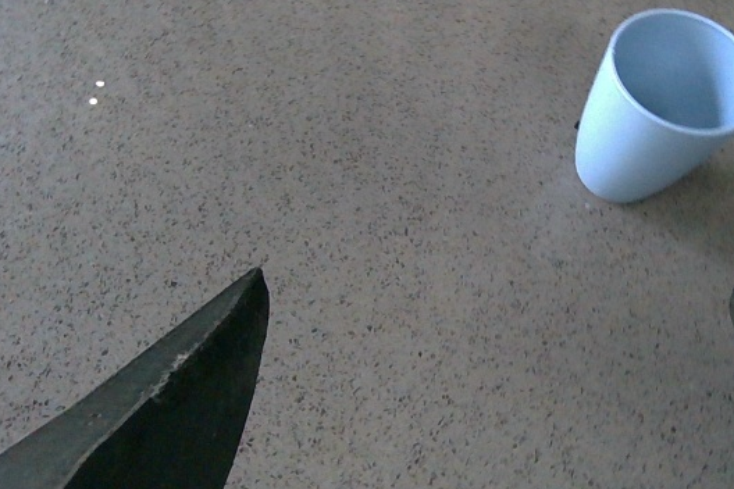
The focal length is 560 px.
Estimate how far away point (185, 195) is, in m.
0.328
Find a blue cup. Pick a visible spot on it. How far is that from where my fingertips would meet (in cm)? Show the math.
Where the fingertips would meet: pixel (491, 289), depth ~ 10.2 cm
Blue cup: pixel (680, 86), depth ~ 32.0 cm
Forward = object depth - fingertip depth = 32.0 - 10.2 = 21.8 cm
Right of the fingertips ~ 12.9 cm
Down from the fingertips ~ -7.1 cm
Straight-line distance = sqrt(forward**2 + right**2 + down**2) = sqrt(21.8**2 + 12.9**2 + (-7.1)**2) = 26.3 cm
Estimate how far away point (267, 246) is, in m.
0.315
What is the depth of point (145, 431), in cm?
6.5
